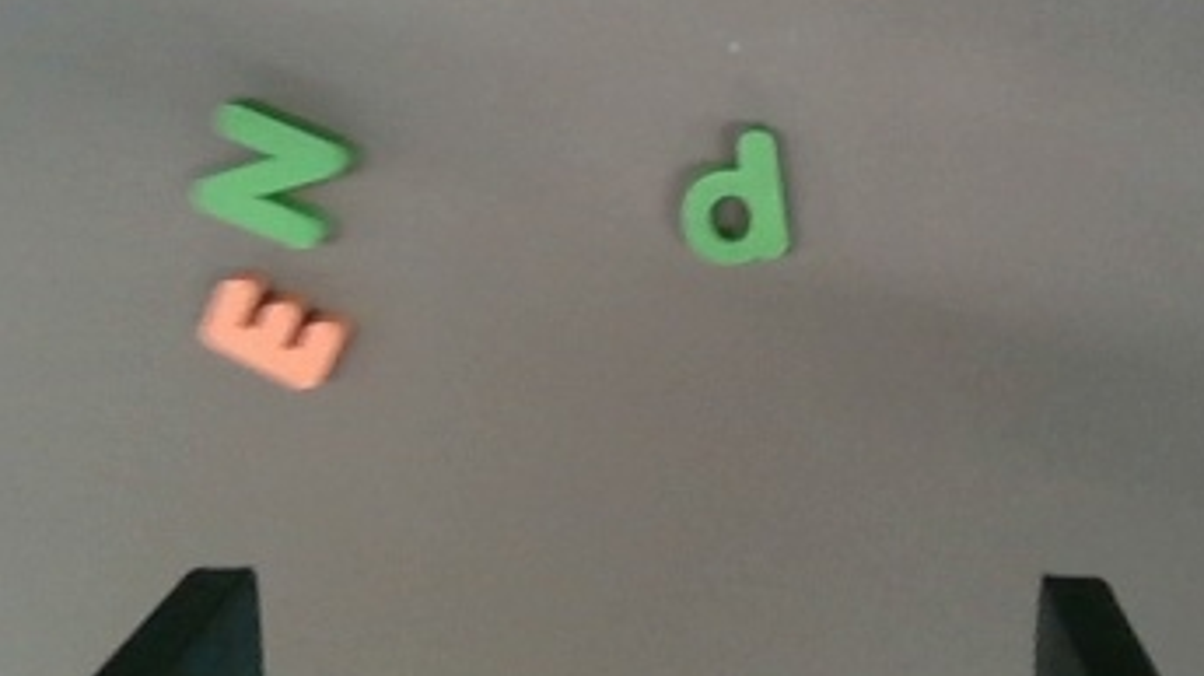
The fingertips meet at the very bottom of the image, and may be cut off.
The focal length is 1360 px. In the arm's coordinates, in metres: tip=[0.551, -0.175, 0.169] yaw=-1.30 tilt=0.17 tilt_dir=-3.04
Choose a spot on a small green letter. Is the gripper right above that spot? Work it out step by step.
Small green letter: pixel (733, 204)
Spot straight below the gripper: (710, 215)
Error right in the image: about 0.006 m
Error up in the image: about 0.002 m
Image right, in the arm's axes = (cos(yaw), sin(yaw)) = (cos(-1.30), sin(-1.30)) = (0.267, -0.964)
Image up, in the arm's axes = (-sin(yaw), cos(yaw)) = (0.964, 0.267)
Move = error right * image right + error up * image up = 0.006 * (0.267, -0.964) + 0.002 * (0.964, 0.267) = (0.004, -0.005) m
New position = tip + move = (0.551, -0.175) + (0.004, -0.005) = (0.555, -0.180) m
Length of the move = sqrt(0.004^2 + (-0.005)^2) = 0.006 m
Lined up (within 0.02 m)? 0.006 < 0.02, so yes
